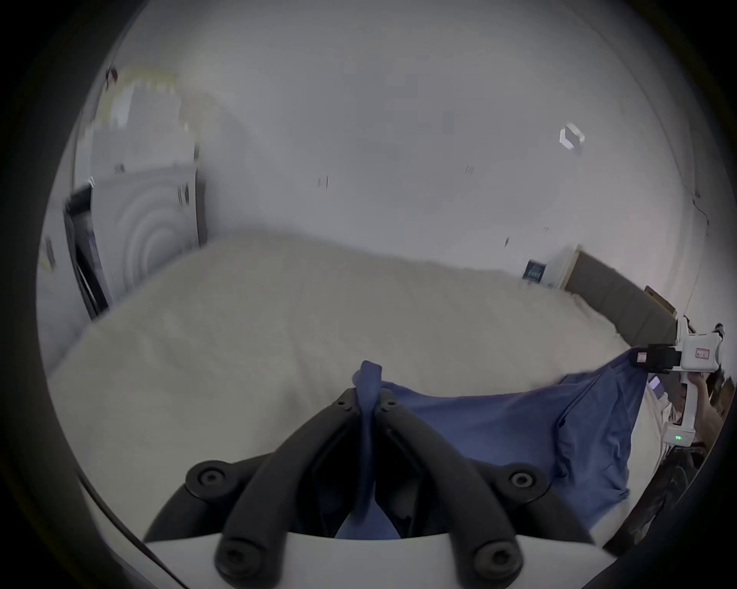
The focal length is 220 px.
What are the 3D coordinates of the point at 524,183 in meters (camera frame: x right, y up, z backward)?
(0.816, 0.589, -0.858)

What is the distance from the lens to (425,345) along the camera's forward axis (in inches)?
17.55

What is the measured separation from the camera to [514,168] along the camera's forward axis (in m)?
0.82

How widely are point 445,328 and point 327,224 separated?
71.0 cm

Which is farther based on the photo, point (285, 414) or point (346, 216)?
point (346, 216)

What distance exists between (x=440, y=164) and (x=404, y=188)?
20.8 centimetres

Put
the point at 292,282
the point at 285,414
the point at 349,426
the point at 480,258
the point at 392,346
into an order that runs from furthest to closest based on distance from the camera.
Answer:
the point at 480,258 > the point at 292,282 > the point at 392,346 > the point at 285,414 > the point at 349,426

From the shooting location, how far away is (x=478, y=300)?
70.5 centimetres

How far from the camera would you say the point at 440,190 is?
2.930 feet

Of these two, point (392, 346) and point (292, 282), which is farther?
point (292, 282)

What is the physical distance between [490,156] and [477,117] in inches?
7.96

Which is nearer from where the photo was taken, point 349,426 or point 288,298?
point 349,426

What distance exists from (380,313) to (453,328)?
0.623 ft

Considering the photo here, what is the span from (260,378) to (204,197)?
1.07 metres

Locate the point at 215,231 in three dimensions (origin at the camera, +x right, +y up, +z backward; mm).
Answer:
(-804, 331, -925)

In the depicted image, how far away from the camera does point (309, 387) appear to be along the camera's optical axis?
306 millimetres

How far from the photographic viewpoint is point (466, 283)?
2.704ft

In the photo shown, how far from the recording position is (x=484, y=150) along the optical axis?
0.79 m

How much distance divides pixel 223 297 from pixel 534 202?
4.727ft

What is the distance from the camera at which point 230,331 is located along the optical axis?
0.36 m

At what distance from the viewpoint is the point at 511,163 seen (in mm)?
810

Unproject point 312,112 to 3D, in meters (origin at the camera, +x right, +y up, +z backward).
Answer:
(-0.243, 0.783, -0.696)

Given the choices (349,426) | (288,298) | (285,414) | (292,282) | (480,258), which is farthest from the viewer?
(480,258)
